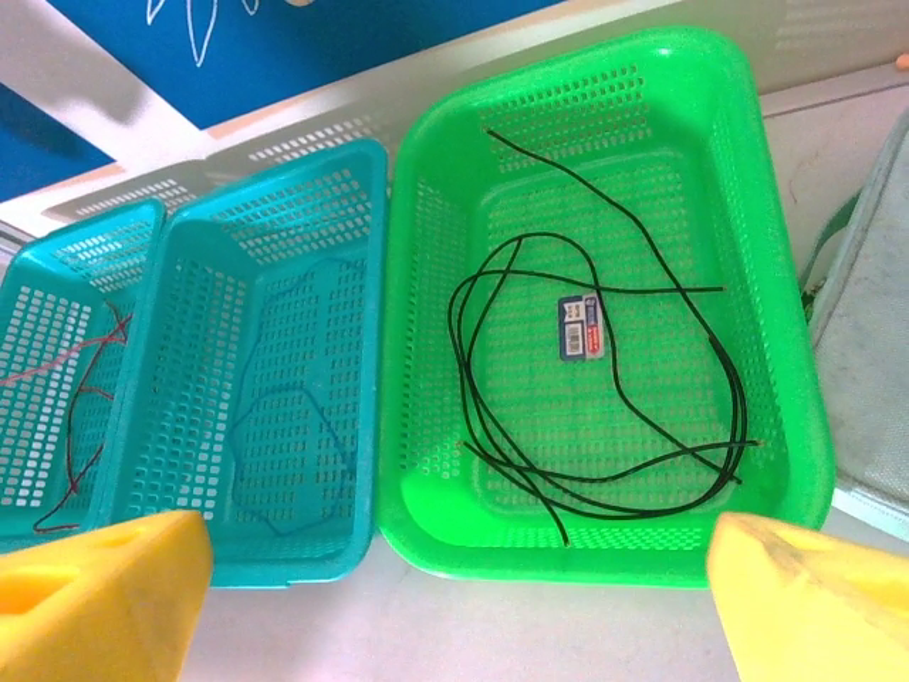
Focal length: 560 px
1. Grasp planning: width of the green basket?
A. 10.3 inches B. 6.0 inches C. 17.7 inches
A. 10.3 inches
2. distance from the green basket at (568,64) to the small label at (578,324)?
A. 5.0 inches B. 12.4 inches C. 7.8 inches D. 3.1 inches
C. 7.8 inches
